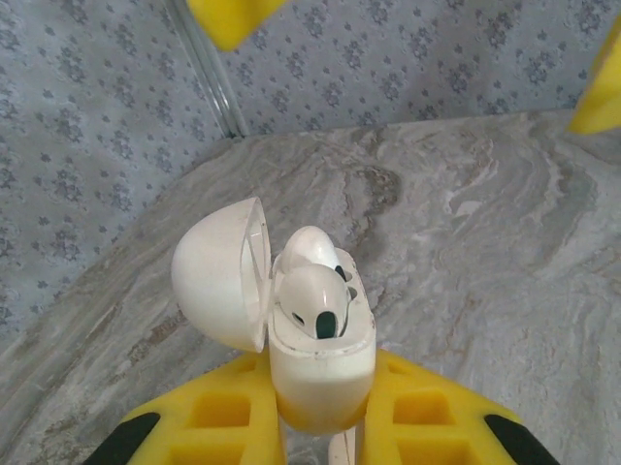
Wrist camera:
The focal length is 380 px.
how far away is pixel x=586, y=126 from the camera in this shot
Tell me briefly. Pixel x=586, y=126 sits about 2.6 inches away.
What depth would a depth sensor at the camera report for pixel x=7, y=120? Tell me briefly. 18.8 inches or so.
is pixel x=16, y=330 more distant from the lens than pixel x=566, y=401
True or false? true
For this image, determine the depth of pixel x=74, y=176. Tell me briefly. It's roughly 21.8 inches from the lens.
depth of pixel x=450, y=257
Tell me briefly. Somewhere near 14.9 inches.
